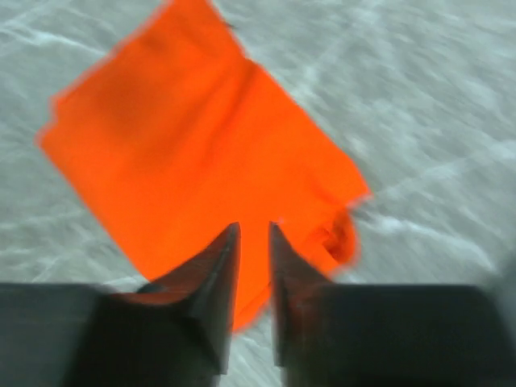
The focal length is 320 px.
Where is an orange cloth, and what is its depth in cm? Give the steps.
Location: (178, 140)
Endpoints: (121, 247), (292, 102)
Size in the image = √((292 - 121)² + (247 - 102)²) = 224 px
Actual size ≈ 20.0 cm
Depth = focal length × actual size / size in the image = 320 × 20.0 / 224 = 28.6 cm
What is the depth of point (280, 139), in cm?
27.4
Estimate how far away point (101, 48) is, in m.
0.308
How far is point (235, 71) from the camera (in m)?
0.277
